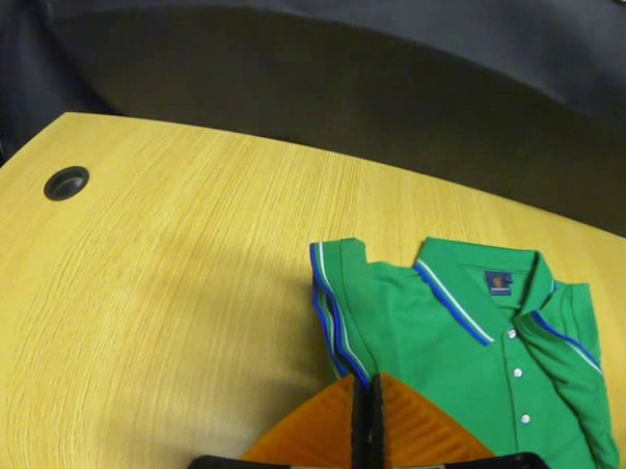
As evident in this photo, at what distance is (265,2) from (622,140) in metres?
0.426

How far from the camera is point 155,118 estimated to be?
35.8 centimetres

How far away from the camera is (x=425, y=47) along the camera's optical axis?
240 mm

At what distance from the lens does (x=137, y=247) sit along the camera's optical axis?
0.826 feet

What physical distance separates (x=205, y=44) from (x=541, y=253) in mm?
454

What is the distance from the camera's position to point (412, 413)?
100 millimetres

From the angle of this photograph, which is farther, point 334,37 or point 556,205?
point 556,205

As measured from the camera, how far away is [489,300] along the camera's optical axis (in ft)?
0.844

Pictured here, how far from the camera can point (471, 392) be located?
20.5 centimetres

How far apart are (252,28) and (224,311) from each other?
0.278 metres

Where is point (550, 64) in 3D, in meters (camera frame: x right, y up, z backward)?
(0.214, 0.188, -0.214)

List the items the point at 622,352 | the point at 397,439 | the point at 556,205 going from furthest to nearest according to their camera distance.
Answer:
the point at 556,205 > the point at 622,352 > the point at 397,439

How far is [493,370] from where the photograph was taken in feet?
0.716

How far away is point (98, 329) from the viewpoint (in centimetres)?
19.8

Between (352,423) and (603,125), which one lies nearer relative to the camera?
(352,423)

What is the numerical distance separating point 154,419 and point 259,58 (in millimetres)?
346

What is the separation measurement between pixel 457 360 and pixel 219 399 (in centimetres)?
17.8

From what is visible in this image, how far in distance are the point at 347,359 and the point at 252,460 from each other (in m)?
0.082

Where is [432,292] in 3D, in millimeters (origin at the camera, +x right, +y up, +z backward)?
(101, -56, -266)

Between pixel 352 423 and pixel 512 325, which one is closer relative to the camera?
pixel 352 423

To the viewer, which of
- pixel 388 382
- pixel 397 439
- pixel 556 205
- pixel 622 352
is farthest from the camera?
pixel 556 205

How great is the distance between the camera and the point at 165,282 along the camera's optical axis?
236 millimetres

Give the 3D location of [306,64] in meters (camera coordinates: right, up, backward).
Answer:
(-0.013, 0.183, -0.279)
